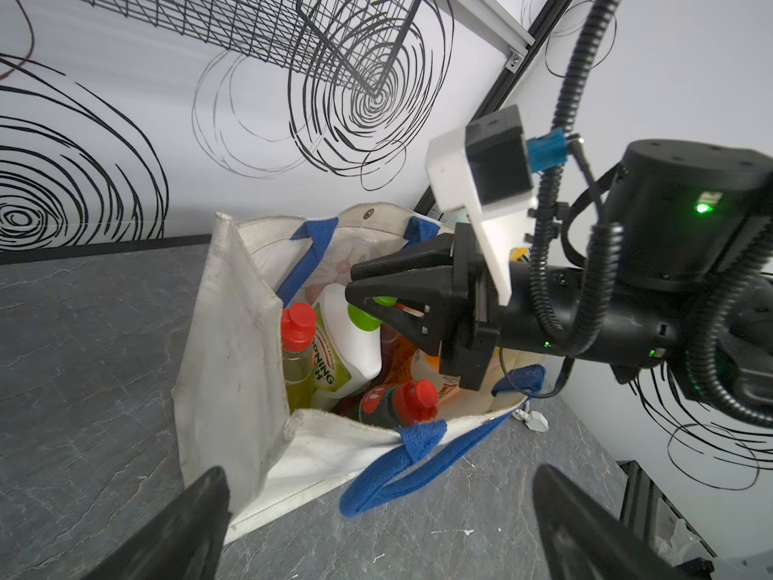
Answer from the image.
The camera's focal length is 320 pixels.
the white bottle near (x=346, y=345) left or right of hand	Left.
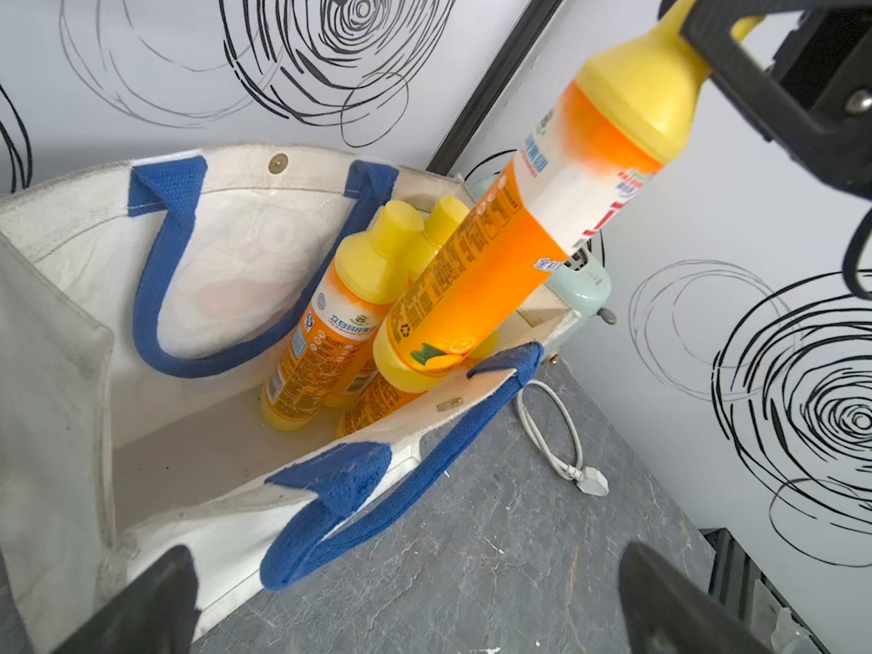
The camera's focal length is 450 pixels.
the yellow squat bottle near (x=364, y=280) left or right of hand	Left.
